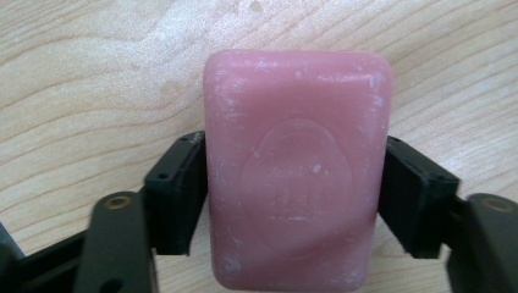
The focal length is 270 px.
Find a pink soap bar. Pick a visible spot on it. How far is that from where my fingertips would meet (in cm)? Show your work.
Where the fingertips would meet: pixel (283, 161), depth ≈ 11.2 cm
Pink soap bar: pixel (297, 105), depth ≈ 6.6 cm
Forward = object depth - fingertip depth = 6.6 - 11.2 = -4.6 cm
Right of the fingertips ≈ -0.1 cm
Down from the fingertips ≈ -1.7 cm
Distance = √(forward² + right² + down²) = √((-4.6)² + (-0.1)² + (-1.7)²) = 4.9 cm
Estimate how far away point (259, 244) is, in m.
0.076
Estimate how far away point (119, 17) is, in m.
0.090
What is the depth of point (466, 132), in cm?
10.0
